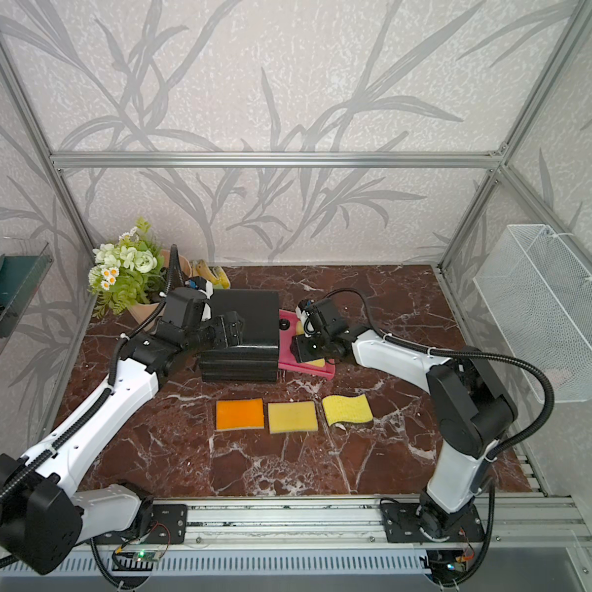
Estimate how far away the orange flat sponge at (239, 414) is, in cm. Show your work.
Opposite edges: (216, 415), (262, 413)
True span ~ 11.4 cm
Apparent span = sqrt((262 - 216)**2 + (415 - 413)**2) = 46 px
Focal length ~ 360 px
Depth = focal length * true span / apparent span = 360 * 11.4 / 46 = 89.2 cm
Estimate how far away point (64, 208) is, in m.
1.05
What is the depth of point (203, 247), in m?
1.22
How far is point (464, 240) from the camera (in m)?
1.15
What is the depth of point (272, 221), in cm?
114.3
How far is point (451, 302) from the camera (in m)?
1.17
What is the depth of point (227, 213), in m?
1.12
